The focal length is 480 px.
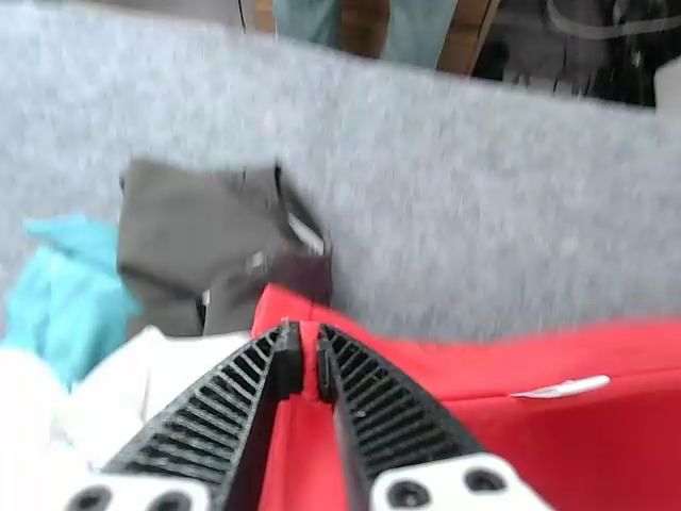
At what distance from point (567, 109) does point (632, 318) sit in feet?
0.473

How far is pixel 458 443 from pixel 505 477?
0.012 meters

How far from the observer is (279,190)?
0.259 m

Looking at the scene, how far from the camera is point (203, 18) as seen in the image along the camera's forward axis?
125.6 centimetres

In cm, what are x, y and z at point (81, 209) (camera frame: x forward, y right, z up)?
(28.5, -14.4, 2.5)

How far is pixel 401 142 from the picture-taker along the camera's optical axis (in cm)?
31.1

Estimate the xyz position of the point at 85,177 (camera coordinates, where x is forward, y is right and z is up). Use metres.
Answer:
(0.294, -0.146, 0.045)

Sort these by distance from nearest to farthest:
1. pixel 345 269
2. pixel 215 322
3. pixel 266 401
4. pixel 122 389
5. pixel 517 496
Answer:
1. pixel 517 496
2. pixel 266 401
3. pixel 122 389
4. pixel 215 322
5. pixel 345 269

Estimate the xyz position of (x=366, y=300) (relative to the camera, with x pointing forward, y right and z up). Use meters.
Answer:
(0.268, 0.021, -0.027)

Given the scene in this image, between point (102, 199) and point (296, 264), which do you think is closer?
point (296, 264)

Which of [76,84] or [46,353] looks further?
[76,84]

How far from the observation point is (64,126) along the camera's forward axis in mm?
309

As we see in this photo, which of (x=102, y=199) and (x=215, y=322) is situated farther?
(x=102, y=199)

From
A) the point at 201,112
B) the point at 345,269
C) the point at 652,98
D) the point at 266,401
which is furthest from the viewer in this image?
the point at 652,98

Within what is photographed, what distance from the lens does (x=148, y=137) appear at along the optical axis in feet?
1.005

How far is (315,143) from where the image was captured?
30.8 centimetres

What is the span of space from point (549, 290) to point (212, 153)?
21.6 cm

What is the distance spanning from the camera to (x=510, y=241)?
0.285m

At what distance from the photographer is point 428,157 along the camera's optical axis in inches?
12.06

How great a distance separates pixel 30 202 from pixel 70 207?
0.025 m

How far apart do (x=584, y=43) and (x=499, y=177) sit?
4.034 feet

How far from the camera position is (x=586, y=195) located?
299 mm

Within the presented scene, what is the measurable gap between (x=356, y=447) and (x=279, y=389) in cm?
3.8
